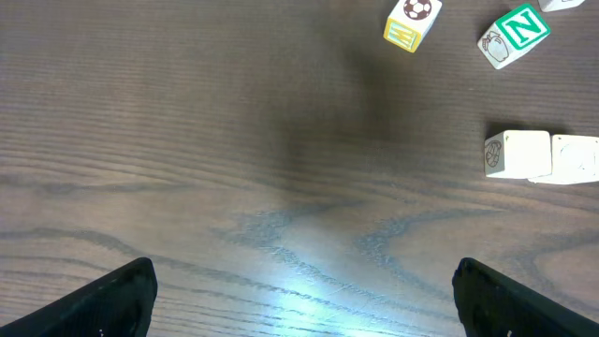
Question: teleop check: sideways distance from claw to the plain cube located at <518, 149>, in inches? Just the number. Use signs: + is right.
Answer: +5.9

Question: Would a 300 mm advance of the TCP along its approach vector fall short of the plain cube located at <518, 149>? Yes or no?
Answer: No

